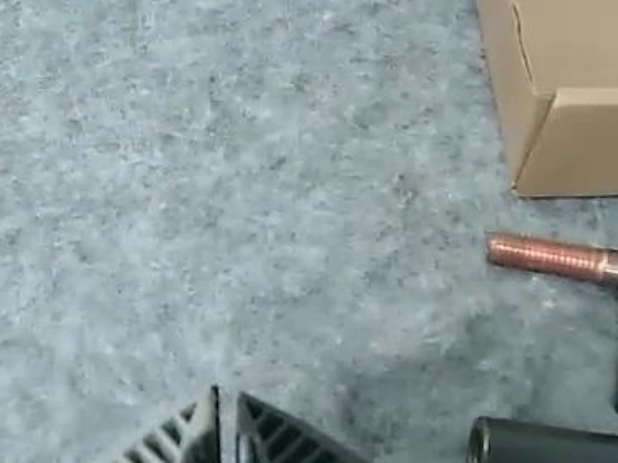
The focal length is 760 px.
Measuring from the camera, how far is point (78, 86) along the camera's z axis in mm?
216

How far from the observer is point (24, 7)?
0.232 m

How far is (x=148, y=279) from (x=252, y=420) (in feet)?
0.261

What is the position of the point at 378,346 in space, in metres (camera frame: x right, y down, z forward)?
(0.017, 0.028, 0.185)

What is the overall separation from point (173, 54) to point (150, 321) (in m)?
0.081

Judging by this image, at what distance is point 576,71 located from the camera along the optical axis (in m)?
0.223

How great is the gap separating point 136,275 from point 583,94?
114 mm

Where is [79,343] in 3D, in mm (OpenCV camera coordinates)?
(-56, 27, 182)

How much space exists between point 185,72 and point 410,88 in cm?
6.4

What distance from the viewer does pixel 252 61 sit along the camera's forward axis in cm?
22.1

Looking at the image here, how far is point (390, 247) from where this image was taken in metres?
0.197

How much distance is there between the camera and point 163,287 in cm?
18.8

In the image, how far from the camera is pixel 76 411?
0.175 metres

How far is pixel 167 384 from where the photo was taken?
0.178m
